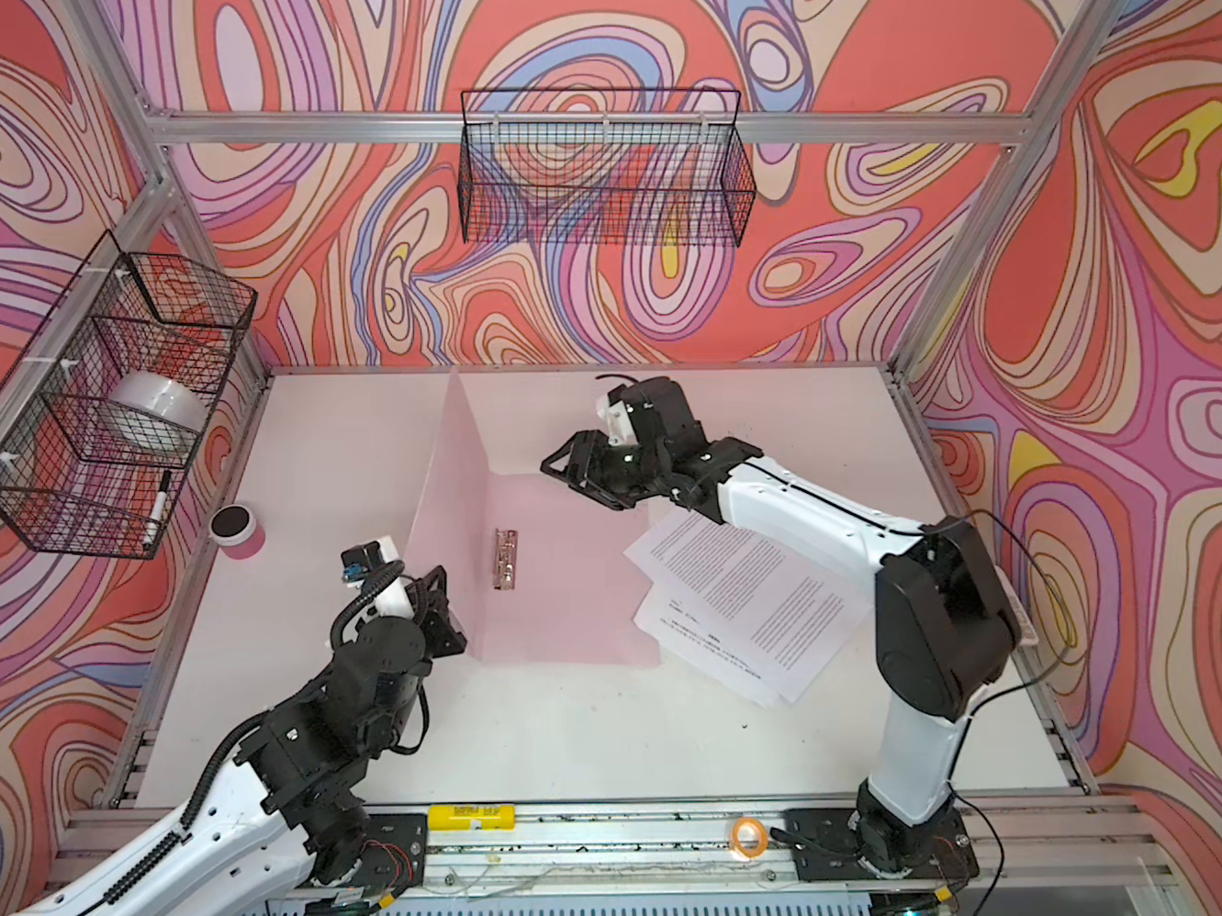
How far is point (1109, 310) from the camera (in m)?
0.808
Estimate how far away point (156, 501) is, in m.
0.742
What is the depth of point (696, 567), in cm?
97.7
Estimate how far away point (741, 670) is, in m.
0.879
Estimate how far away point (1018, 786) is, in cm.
79.8
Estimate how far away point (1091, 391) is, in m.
0.835
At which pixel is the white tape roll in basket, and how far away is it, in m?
(163, 399), 0.739 m
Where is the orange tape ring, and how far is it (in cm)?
(750, 837), 75.8 cm
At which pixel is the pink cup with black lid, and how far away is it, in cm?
(233, 527), 95.0 cm
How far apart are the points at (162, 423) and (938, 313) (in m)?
1.199
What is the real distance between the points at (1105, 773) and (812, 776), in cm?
37.3
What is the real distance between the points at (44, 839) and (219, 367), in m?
0.549
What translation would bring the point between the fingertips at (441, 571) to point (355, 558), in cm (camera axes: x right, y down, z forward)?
-6.1, -3.8, -12.5
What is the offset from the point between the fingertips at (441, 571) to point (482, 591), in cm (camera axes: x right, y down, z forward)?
2.8, 6.7, 18.8
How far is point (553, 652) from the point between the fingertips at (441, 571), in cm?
22.1
